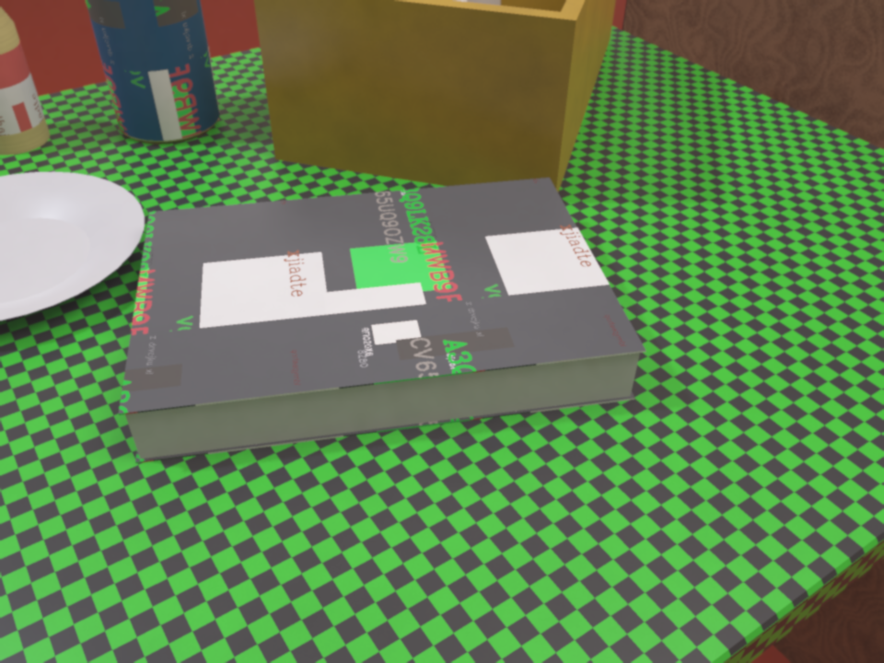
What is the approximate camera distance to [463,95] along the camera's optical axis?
1.682 ft

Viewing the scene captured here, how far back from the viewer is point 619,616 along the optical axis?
0.316 metres

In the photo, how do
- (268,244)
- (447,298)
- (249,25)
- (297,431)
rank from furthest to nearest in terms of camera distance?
(249,25) > (268,244) > (447,298) > (297,431)

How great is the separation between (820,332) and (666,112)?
0.267m

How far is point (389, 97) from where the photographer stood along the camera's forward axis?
0.527m

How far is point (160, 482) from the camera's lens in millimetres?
362

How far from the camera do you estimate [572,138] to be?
58.0cm

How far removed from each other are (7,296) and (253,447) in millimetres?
187

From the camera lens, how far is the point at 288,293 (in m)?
0.414

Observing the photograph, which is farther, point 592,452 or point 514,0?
point 514,0

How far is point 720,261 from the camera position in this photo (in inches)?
19.51

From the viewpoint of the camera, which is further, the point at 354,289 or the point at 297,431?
the point at 354,289

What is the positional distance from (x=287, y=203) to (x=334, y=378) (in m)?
0.151

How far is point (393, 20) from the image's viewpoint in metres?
0.495

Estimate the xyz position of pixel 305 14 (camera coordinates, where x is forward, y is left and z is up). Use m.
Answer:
(0.508, 0.084, 0.196)

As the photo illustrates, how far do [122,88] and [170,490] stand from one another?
1.094 ft

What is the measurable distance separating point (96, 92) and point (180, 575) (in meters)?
0.475

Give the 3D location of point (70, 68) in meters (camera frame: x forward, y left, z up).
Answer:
(2.662, 1.202, 0.851)

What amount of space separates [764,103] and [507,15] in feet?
0.954

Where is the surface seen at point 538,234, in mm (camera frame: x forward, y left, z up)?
(457, -53, 54)

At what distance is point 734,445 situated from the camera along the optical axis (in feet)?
1.258

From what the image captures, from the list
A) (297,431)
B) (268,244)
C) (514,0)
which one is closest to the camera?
(297,431)
